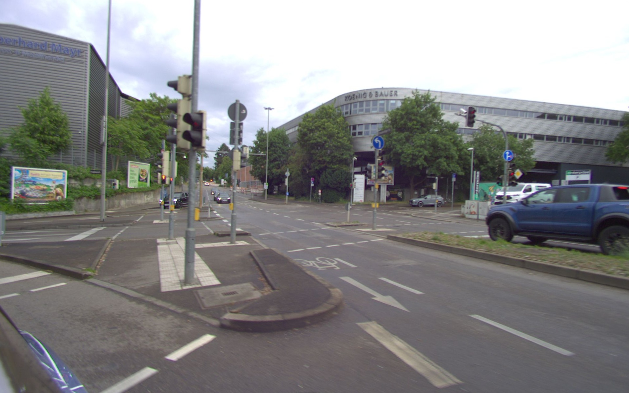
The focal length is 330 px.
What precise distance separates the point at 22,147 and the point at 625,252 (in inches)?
1440

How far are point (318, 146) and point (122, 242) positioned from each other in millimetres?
45077

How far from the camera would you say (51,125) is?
2972 centimetres

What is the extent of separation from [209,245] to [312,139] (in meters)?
39.2

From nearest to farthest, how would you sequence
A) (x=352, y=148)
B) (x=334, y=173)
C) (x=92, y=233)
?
(x=92, y=233) → (x=334, y=173) → (x=352, y=148)

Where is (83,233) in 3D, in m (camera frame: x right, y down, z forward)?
(-10.80, 1.75, 15.57)

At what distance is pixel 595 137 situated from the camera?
183 feet

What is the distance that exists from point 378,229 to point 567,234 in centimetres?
700

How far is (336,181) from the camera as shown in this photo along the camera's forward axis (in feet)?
155

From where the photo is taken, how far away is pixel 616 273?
5497mm

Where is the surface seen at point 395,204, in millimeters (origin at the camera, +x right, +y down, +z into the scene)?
(11878, 1269, 44997)

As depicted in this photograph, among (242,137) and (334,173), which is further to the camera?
(334,173)

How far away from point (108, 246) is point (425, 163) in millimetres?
37968

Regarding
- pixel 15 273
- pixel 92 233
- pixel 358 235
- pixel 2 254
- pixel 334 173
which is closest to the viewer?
pixel 15 273

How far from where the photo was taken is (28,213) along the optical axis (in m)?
25.6

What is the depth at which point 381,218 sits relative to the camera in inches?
896

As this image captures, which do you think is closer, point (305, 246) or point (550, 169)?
point (305, 246)

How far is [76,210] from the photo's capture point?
1163 inches

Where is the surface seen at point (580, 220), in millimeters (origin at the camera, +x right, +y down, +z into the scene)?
(7098, 630, 8579)

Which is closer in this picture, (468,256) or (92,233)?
(468,256)

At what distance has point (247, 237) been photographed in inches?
479

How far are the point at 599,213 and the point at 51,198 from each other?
114 ft

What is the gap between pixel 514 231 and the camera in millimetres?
10169
